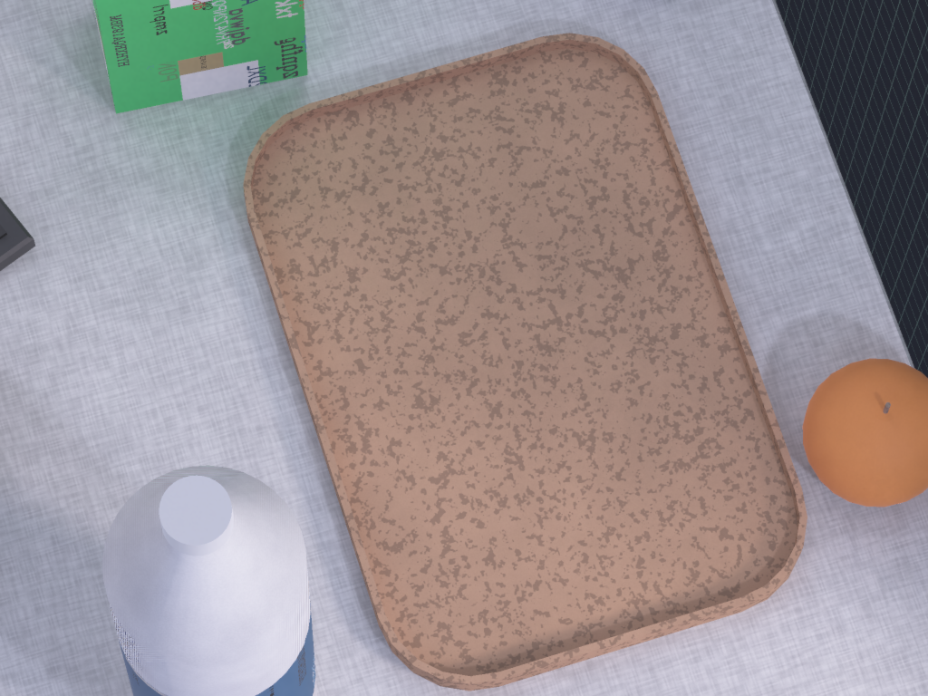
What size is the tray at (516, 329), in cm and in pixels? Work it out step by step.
True size ≈ 31.9 cm
Edge pixels: (432, 68), (619, 649)
Apparent size = √((619 − 432)² + (649 − 68)²) = 610 px
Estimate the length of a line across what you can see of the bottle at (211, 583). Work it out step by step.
True size ≈ 8.6 cm
Edge pixels: (106, 592), (307, 576)
Apparent size = √((307 − 106)² + (592 − 576)²) = 202 px
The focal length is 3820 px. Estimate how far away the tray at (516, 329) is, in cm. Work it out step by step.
Distance from the camera = focal length × true size ÷ apparent size = 3820 × 31.9 ÷ 610 = 199.8 cm
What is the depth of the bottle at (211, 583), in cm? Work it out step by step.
Distance from the camera = focal length × true size ÷ apparent size = 3820 × 8.6 ÷ 202 = 162.6 cm
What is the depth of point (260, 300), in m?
1.933
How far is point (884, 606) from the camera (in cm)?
188.5
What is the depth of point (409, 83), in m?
1.960
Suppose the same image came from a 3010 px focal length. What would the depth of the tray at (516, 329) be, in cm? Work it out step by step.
Distance from the camera = focal length × true size ÷ apparent size = 3010 × 31.9 ÷ 610 = 157.4 cm
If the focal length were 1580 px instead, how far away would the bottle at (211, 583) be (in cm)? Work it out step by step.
Distance from the camera = focal length × true size ÷ apparent size = 1580 × 8.6 ÷ 202 = 67.3 cm
